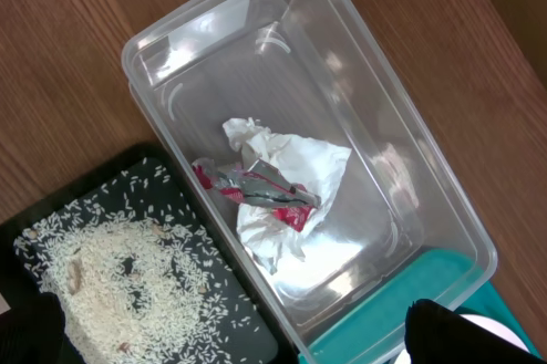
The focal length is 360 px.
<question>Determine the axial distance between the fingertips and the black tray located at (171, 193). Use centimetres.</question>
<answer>Roughly 25.6 cm.</answer>
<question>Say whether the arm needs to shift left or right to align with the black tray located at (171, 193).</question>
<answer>Left.</answer>
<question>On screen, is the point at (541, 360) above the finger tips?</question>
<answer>No.</answer>
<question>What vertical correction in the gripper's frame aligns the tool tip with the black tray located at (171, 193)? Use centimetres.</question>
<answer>Down by 9.5 cm.</answer>
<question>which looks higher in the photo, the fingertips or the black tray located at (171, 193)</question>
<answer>The black tray located at (171, 193).</answer>
